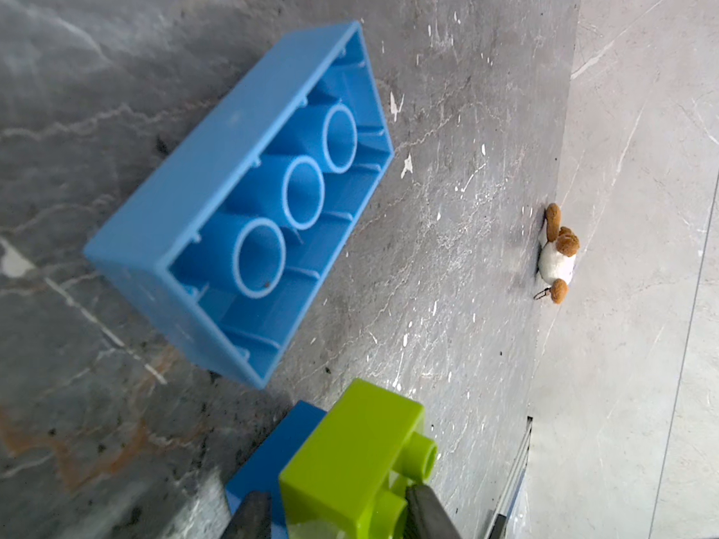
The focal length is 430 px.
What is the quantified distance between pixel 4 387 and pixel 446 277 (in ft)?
0.66

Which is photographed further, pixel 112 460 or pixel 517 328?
pixel 517 328

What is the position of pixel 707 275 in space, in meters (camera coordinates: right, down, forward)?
(0.450, 0.008, 0.587)

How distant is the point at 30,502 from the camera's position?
6.5 centimetres

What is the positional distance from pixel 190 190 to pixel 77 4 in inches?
1.22

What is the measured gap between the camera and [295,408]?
0.12 meters

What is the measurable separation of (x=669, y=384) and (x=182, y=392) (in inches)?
28.35

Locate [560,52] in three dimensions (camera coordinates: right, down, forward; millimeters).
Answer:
(212, -217, 475)

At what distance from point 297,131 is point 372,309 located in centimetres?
9.0

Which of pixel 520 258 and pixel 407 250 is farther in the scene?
pixel 520 258

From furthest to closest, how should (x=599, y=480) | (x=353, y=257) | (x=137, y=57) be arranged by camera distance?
(x=599, y=480)
(x=353, y=257)
(x=137, y=57)

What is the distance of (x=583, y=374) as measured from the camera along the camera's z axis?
675 mm

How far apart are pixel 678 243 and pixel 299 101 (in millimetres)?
676

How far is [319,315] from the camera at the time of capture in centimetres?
13.2

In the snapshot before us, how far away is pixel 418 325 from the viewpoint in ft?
0.68

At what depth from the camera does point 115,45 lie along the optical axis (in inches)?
2.70

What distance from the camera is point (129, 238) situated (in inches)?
2.43

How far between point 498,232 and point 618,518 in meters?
0.59

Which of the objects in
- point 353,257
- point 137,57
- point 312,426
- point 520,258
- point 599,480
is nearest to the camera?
point 137,57

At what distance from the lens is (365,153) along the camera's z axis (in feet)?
0.35

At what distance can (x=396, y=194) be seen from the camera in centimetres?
16.8

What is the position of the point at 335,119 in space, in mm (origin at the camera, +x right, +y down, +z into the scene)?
(-5, -29, 90)

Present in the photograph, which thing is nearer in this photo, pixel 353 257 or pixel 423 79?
pixel 353 257
